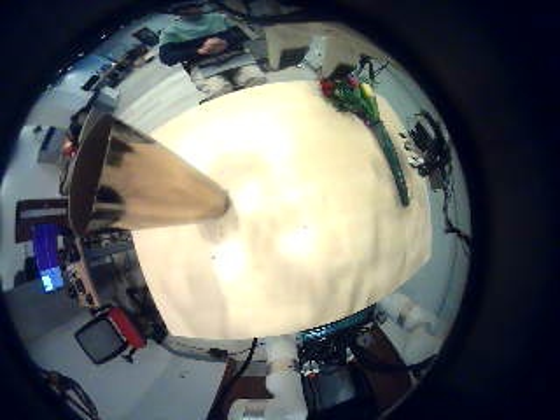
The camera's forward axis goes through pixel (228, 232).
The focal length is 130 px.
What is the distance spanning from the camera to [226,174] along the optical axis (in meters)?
0.31

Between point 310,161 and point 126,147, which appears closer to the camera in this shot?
point 126,147

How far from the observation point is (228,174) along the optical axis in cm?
31.2

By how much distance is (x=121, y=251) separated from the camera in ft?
3.14

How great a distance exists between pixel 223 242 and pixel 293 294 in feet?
0.76

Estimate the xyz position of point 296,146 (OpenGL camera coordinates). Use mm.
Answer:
(163, 217, -267)

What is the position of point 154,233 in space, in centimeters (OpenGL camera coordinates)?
(-24.1, -0.2, -37.8)

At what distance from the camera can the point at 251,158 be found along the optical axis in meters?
0.29

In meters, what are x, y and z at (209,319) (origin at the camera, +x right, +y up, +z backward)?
(-0.070, -0.277, -0.368)

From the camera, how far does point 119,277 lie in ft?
4.86

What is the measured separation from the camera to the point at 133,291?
53.48 inches

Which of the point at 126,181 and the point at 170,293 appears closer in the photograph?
the point at 126,181

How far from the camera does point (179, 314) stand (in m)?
0.39

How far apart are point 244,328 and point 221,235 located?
294 mm

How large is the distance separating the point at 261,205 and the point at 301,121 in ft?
0.87

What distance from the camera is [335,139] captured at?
0.24m

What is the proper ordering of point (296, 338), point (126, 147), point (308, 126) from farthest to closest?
point (296, 338) → point (308, 126) → point (126, 147)

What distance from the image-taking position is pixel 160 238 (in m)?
0.38

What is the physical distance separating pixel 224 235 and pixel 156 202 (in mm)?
232

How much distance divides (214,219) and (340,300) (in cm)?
41.6

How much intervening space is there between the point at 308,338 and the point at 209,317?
37.3 cm

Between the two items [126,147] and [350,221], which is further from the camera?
[350,221]

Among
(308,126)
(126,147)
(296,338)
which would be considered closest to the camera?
(126,147)
